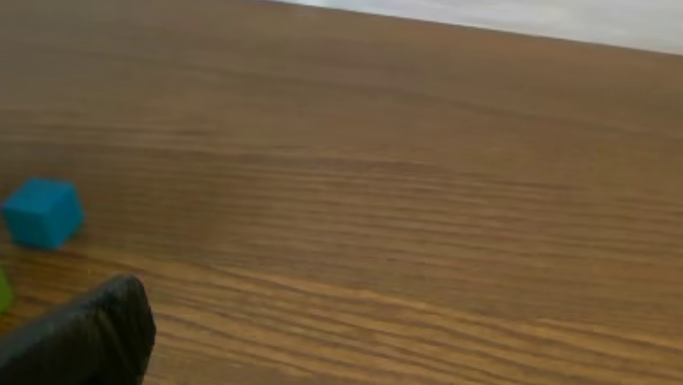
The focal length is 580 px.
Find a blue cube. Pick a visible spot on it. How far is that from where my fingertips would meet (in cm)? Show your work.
Where the fingertips would meet: at (424, 308), depth ≈ 9.9 cm
Blue cube: at (44, 215), depth ≈ 31.2 cm
Ahead = object depth − fingertip depth = 31.2 − 9.9 = 21.3 cm
Right of the fingertips ≈ -20.7 cm
Down from the fingertips ≈ 1.5 cm
Total distance = √(ahead² + right² + down²) = √(21.3² + (-20.7)² + 1.5²) = 29.7 cm
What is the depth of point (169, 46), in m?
0.535
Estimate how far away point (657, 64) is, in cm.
59.2
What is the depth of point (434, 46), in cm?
58.2
